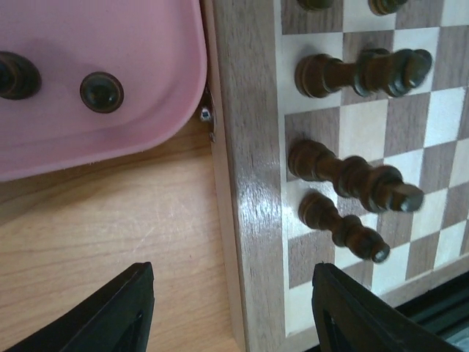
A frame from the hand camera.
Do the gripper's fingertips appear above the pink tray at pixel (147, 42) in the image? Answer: no
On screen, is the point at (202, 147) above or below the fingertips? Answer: above
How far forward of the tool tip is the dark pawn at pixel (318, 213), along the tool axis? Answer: 4.0 cm
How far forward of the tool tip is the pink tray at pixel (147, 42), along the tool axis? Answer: 5.3 cm
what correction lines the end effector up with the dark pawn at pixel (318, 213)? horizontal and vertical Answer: 3.8 cm right / 0.2 cm up
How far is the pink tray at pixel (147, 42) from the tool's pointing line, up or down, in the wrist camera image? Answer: 7.2 cm up
